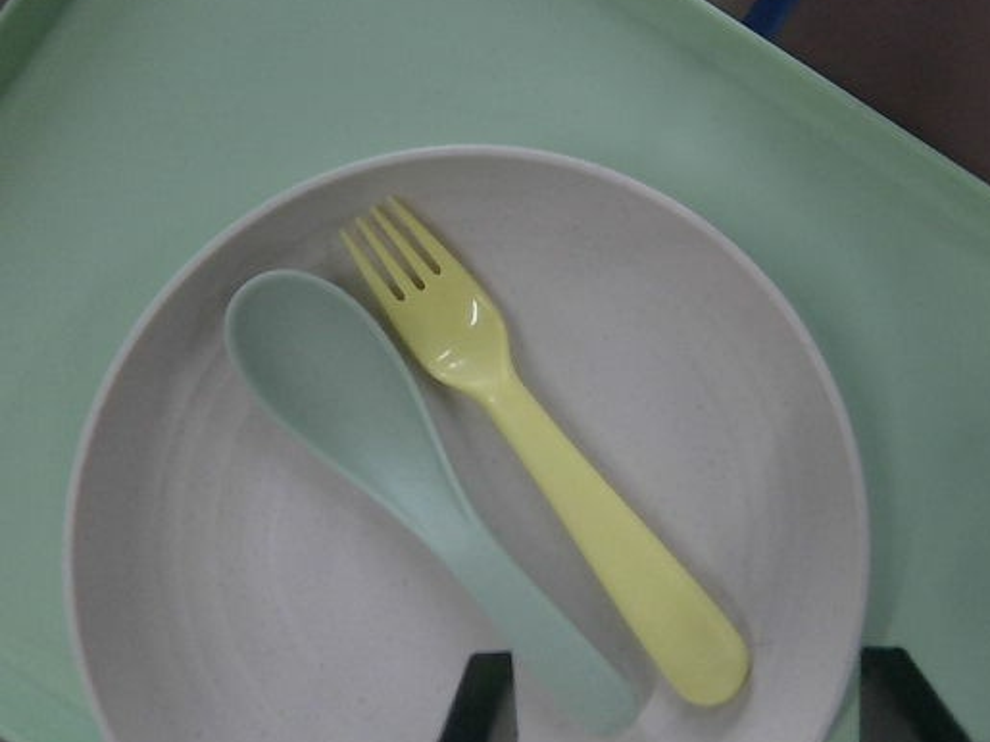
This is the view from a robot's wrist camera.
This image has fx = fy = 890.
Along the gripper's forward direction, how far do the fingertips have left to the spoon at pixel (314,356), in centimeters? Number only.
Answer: 8.5
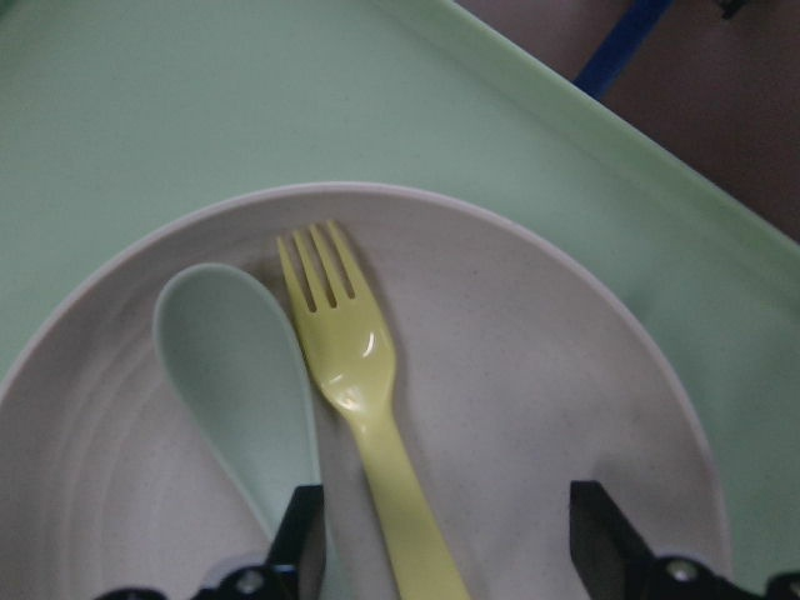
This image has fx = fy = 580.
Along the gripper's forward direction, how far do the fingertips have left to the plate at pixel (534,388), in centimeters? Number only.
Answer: 2.2
